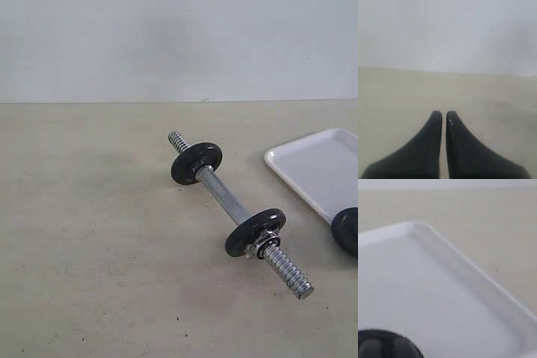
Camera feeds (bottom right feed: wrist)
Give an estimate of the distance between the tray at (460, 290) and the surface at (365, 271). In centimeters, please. 11.4 centimeters or so.
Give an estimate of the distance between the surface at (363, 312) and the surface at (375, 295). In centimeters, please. 3.2 centimeters or so.
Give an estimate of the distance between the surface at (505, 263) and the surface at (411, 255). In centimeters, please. 11.5 centimeters or so.
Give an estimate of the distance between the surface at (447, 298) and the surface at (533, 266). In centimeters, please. 12.6 centimeters or so.
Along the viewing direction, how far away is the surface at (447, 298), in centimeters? Approximately 46.3 centimeters.
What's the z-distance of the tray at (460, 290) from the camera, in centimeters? The depth is 47.7 centimeters.
